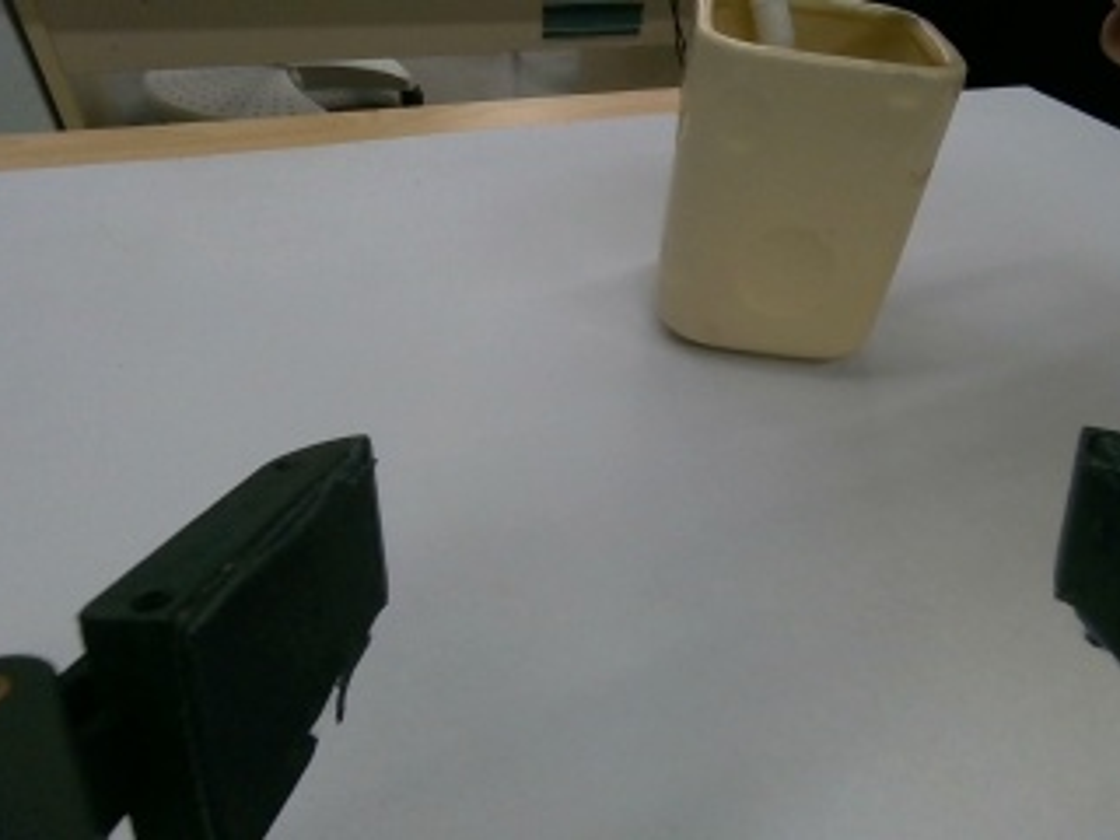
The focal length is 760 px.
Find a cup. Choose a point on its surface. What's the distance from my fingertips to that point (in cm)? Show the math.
Where the fingertips would meet: pixel (705, 471), depth ≈ 11.4 cm
Cup: pixel (813, 124), depth ≈ 22.6 cm
Ahead = object depth − fingertip depth = 22.6 − 11.4 = 11.2 cm
Right of the fingertips ≈ 4.2 cm
Down from the fingertips ≈ -9.6 cm
Total distance = √(ahead² + right² + down²) = √(11.2² + 4.2² + (-9.6)²) = 15.3 cm
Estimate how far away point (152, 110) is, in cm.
160.9
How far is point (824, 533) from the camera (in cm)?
22.8
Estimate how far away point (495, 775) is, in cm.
16.6
